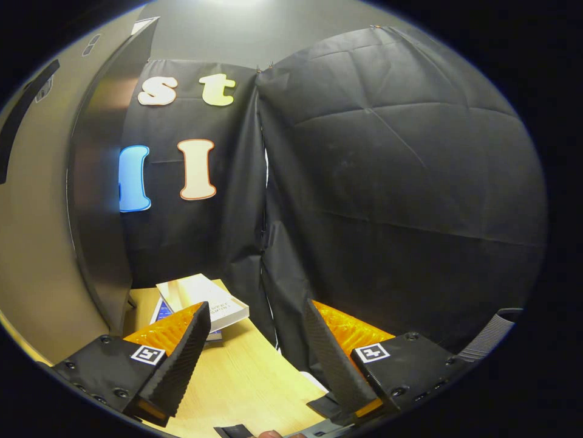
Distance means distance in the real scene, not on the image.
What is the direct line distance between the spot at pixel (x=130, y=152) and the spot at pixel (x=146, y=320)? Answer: approx. 669 millimetres
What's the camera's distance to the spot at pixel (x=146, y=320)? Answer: approx. 379 millimetres
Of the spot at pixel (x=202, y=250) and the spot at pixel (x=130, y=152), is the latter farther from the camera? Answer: no
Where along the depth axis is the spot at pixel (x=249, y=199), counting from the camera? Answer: approx. 858 millimetres
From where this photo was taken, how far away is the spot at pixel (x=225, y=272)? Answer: approx. 861 millimetres
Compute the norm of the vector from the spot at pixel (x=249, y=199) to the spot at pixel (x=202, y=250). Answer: approx. 338 millimetres
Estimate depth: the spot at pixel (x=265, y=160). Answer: approx. 861 millimetres
